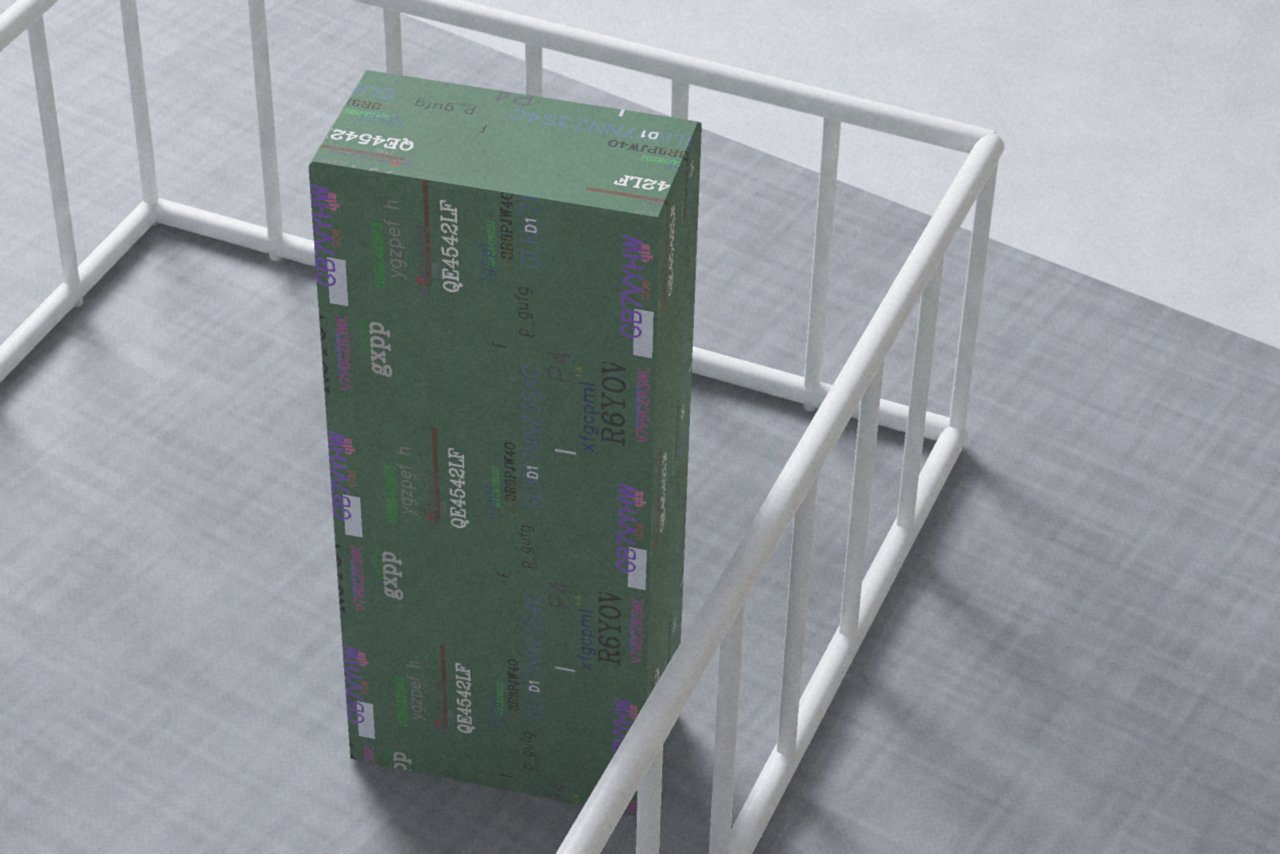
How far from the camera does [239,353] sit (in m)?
0.848

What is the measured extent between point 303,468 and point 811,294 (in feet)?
0.518

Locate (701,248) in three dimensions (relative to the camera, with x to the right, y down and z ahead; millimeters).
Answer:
(20, -58, 895)

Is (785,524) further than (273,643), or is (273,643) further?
(273,643)

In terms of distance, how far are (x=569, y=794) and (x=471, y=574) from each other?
0.076 meters

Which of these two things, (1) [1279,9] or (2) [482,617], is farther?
(1) [1279,9]

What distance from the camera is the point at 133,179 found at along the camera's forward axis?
0.918m

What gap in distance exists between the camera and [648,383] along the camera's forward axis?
2.009 ft

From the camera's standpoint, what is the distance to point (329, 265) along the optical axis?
614 mm

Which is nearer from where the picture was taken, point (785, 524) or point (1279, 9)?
point (785, 524)

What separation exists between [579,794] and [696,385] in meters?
0.176

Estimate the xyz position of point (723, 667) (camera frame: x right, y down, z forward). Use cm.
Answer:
(1.9, 5.5, 62.9)

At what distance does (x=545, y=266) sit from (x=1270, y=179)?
1589 mm

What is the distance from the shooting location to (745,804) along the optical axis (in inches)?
27.57

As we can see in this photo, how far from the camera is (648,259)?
1.937 ft

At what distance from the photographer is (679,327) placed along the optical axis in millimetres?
630

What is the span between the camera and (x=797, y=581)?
67.2 cm

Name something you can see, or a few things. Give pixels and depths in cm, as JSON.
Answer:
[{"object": "box", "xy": [505, 422], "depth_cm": 63.0}]
